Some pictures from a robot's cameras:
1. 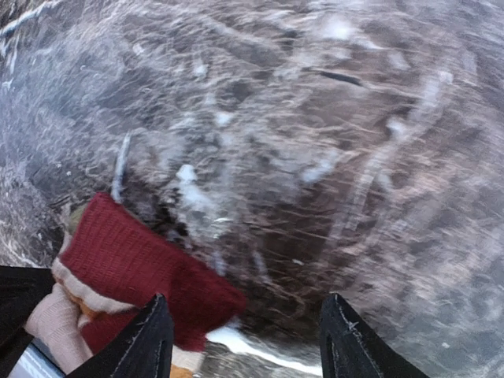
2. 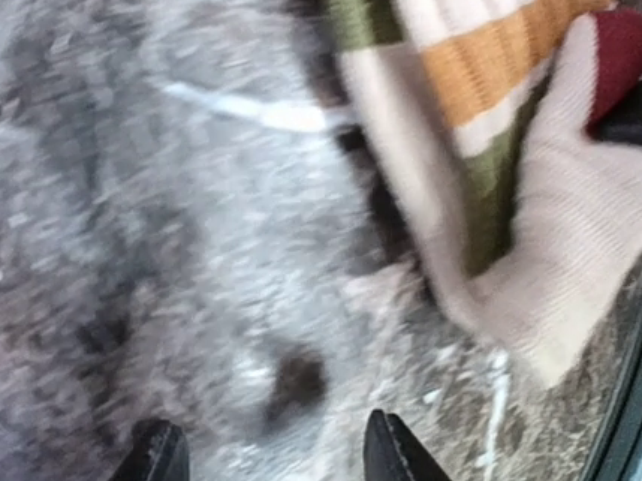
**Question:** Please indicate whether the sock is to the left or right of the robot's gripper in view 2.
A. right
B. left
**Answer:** A. right

